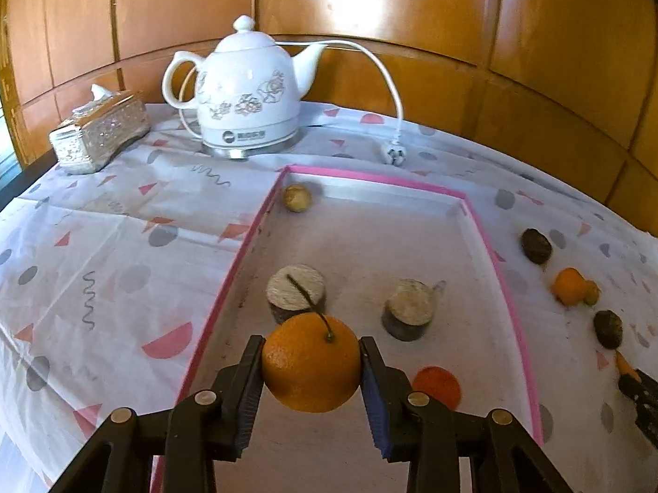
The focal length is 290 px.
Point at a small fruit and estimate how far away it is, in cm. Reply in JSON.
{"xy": [296, 196], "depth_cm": 24.7}
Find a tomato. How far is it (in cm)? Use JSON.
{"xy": [436, 384], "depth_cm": 12.9}
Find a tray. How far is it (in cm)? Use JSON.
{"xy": [506, 296], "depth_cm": 16.7}
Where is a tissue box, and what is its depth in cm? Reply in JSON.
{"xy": [100, 131], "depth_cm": 33.5}
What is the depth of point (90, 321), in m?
0.172
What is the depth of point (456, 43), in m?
0.302
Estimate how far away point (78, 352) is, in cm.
15.1
